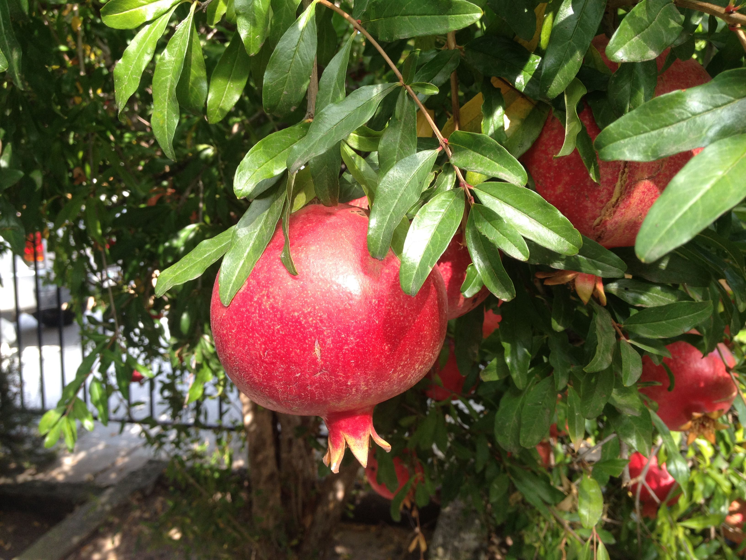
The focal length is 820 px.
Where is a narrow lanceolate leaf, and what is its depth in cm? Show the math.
Pixel: (338, 123)
Opposite edges: (287, 163), (398, 83)
Apparent span = √((398 − 287)² + (163 − 83)²) = 137 px
Real span ≈ 5.2 cm
Distance = focal length × real span / apparent span = 820 × 5.2 / 137 = 31.1 cm
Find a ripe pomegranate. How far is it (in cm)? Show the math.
Pixel: (329, 327)
Opposite edges: (291, 217), (385, 448)
Apparent span = √((385 − 291)² + (448 − 217)²) = 249 px
Real span ≈ 10.0 cm
Distance = focal length × real span / apparent span = 820 × 10.0 / 249 = 32.9 cm
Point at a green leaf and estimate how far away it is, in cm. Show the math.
Pixel: (169, 85)
Opposite edges: (164, 154), (192, 4)
Apparent span = √((192 − 164)² + (154 − 4)²) = 153 px
Real span ≈ 6.5 cm
Distance = focal length × real span / apparent span = 820 × 6.5 / 153 = 34.8 cm
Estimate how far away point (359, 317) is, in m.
0.324
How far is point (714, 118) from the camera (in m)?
0.265
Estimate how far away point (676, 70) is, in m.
0.362
